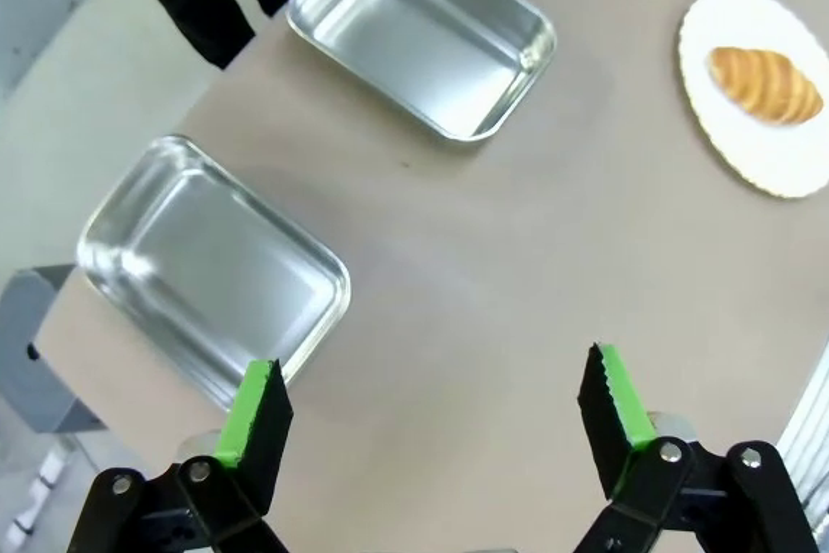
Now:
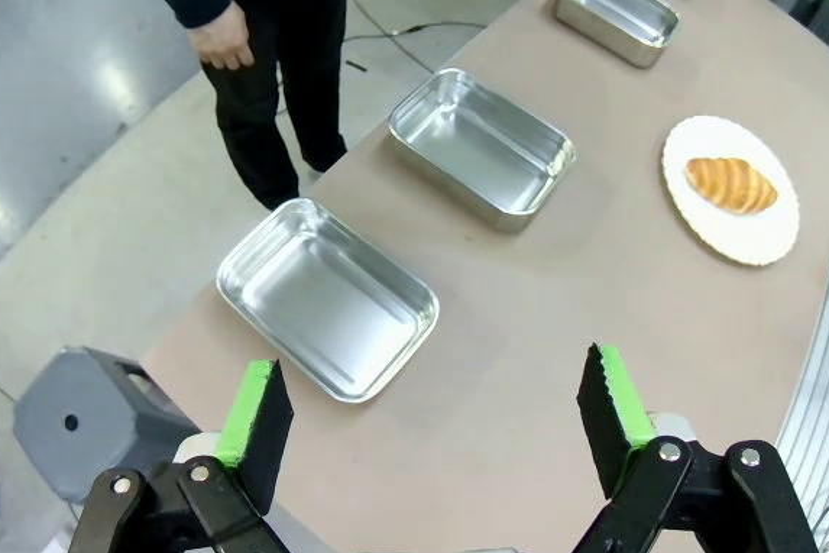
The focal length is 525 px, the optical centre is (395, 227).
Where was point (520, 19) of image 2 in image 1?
out of view
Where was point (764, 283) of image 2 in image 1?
[797, 219]
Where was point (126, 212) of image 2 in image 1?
[81, 96]
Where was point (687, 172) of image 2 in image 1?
[711, 66]
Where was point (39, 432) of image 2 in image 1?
[6, 364]
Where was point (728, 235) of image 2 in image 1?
[758, 156]
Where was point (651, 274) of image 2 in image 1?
[656, 208]
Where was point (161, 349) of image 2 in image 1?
[50, 331]
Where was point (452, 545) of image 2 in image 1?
[387, 551]
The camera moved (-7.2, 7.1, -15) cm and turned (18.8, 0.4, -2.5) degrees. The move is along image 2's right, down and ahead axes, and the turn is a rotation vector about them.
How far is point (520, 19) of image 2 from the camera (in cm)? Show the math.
Same point in image 1: out of view, so can't triangulate
Depth by eye ~ 71.5 cm
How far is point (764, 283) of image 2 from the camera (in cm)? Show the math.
Same point in image 1: (797, 219)
Lens distortion: too large to triangulate
Depth by eye ~ 53.4 cm
